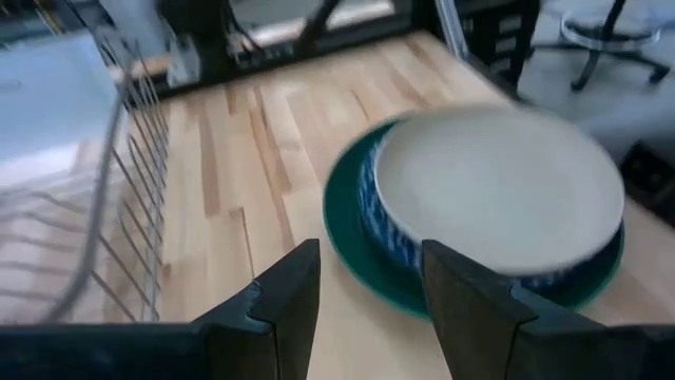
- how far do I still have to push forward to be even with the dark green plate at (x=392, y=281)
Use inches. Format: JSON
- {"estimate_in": 5.0}
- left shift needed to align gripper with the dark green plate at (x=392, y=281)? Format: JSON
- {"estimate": false}
